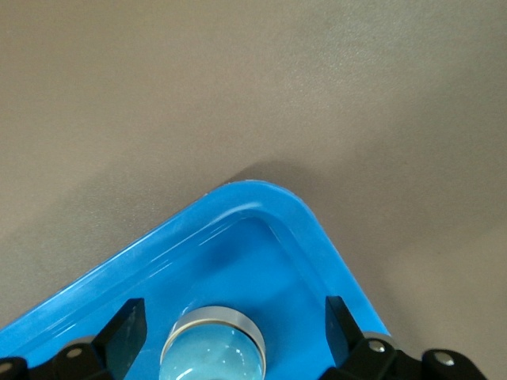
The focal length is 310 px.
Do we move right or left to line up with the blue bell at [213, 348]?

left

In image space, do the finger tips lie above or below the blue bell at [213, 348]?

above

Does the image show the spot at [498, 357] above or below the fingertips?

below

